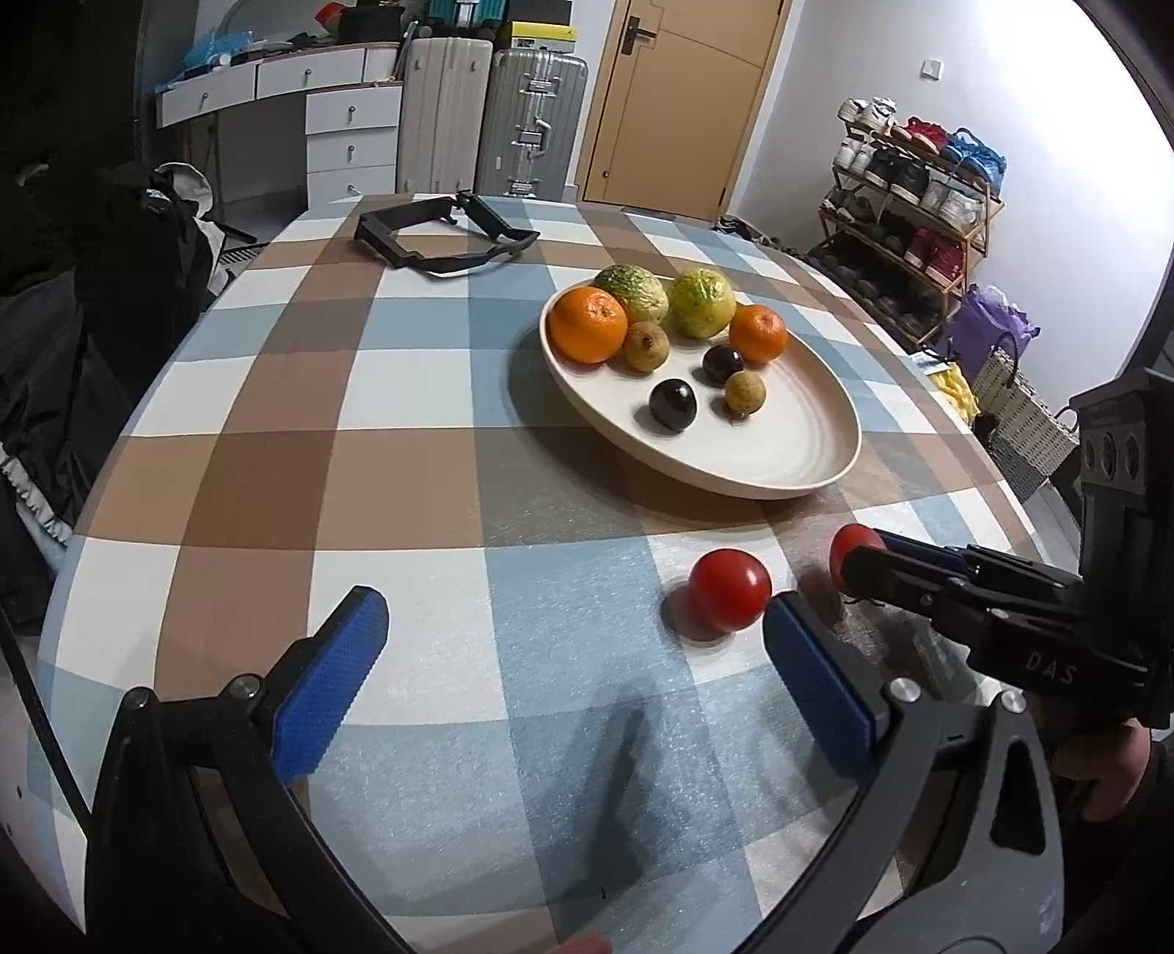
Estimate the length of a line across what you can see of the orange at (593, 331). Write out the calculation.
Physical span: about 4.1 cm
Edge pixels: (560, 298), (615, 353)
Span in the image = sqrt((615 - 560)^2 + (353 - 298)^2) = 78 px
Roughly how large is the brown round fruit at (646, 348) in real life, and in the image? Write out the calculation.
Physical span: about 2.9 cm
Edge pixels: (646, 321), (646, 372)
Span in the image = 372 - 321 = 51 px
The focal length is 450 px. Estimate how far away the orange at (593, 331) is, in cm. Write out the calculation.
Distance from the camera = focal length * physical span / span in the image = 450 * 4.1 / 78 = 23.7 cm
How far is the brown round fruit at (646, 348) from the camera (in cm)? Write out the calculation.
Distance from the camera = focal length * physical span / span in the image = 450 * 2.9 / 51 = 25.6 cm
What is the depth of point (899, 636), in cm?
16.5
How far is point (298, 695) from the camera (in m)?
0.063
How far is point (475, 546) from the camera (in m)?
0.164
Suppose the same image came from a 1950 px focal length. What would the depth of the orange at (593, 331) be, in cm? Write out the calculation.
Distance from the camera = focal length * physical span / span in the image = 1950 * 4.1 / 78 = 102.5 cm
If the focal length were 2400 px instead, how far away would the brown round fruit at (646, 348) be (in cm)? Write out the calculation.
Distance from the camera = focal length * physical span / span in the image = 2400 * 2.9 / 51 = 136.5 cm
